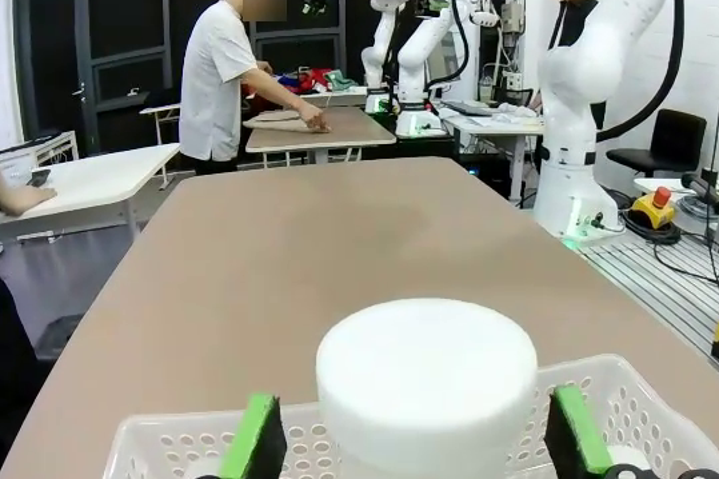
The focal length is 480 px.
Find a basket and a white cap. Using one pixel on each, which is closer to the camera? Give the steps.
Basket: at (154, 450), depth ≈ 21.6 cm
White cap: at (426, 380), depth ≈ 9.9 cm
Comparison: 9.9 < 21.6
Closer: white cap
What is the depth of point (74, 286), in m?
2.41
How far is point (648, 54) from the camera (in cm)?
296.4
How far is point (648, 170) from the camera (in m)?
2.69
